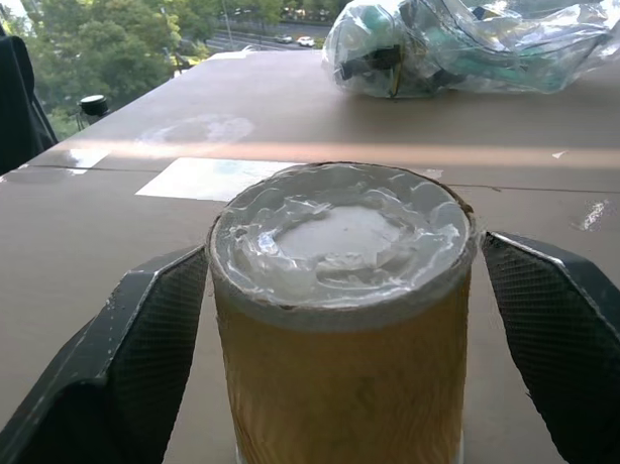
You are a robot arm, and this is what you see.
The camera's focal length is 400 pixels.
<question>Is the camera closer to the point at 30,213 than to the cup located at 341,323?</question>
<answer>no</answer>
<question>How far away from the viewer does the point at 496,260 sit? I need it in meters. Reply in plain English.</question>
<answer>Relative to the camera, the point at 496,260 sits at a depth of 0.094 m.</answer>
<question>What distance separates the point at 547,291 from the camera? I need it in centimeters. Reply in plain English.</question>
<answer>The camera sees the point at 547,291 at a depth of 7.3 cm.</answer>
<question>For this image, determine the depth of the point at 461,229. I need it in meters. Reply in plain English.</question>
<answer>The point at 461,229 sits 0.076 m from the camera.</answer>
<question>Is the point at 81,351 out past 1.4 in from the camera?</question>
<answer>yes</answer>
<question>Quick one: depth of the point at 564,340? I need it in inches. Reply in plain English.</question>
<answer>The distance between the lens and the point at 564,340 is 2.7 in.</answer>
